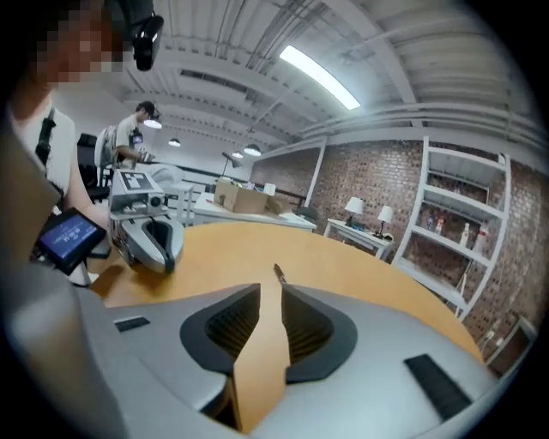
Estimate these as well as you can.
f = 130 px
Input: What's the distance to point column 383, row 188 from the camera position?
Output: ~1.6 meters.
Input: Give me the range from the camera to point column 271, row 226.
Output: ~0.6 meters.
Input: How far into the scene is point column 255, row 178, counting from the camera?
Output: ~5.4 meters.
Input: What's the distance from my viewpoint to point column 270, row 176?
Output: ~4.7 meters.
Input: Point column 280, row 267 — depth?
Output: ~0.3 meters.
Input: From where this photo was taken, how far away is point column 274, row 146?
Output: ~4.5 meters.
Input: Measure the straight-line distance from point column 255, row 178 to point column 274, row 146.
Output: ~1.6 meters.
